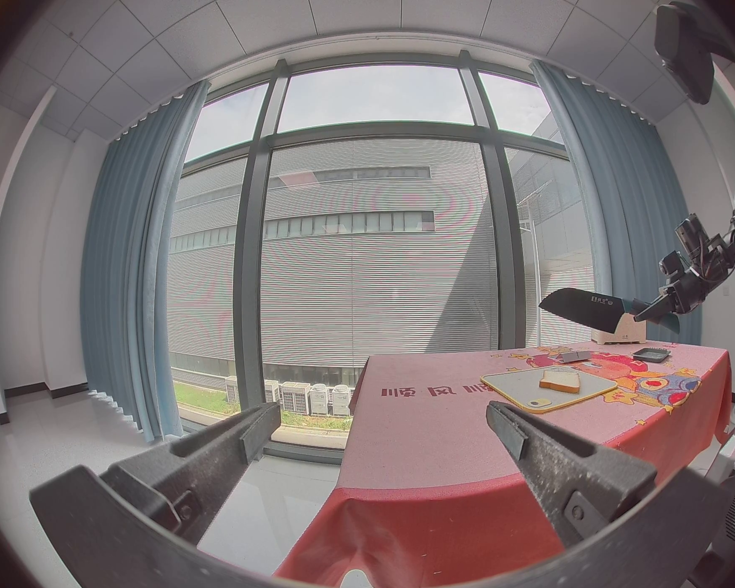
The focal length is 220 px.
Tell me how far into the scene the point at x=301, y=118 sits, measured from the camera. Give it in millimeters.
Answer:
About 1247 millimeters.
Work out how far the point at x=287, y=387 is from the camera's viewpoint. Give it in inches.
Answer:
About 48.4 inches.
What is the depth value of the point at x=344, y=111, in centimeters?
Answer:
About 122.6 centimeters.
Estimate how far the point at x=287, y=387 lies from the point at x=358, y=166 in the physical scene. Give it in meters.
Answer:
About 1.392 meters.
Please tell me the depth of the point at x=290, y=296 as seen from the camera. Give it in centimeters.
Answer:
About 122.9 centimeters.
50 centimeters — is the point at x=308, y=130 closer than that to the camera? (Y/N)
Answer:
N.
